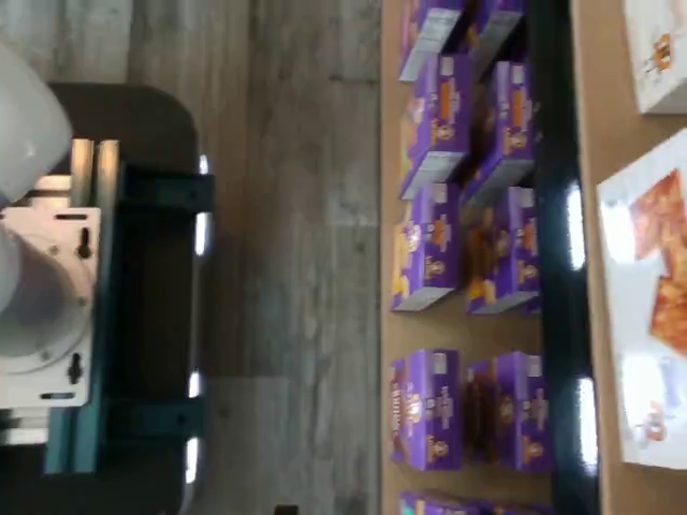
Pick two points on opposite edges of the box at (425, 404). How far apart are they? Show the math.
Physical span ≈ 13.6 cm
Edges: (425, 350), (427, 469)
Span in the image = √((427 - 425)² + (469 - 350)²) = 119 px
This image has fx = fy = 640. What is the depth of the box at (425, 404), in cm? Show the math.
Distance from the camera = focal length × physical span / span in the image = 640 × 13.6 / 119 = 73.1 cm
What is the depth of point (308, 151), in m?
1.113
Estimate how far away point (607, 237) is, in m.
0.334
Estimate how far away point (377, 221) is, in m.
1.100
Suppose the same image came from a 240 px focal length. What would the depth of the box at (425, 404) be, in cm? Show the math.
Distance from the camera = focal length × physical span / span in the image = 240 × 13.6 / 119 = 27.4 cm
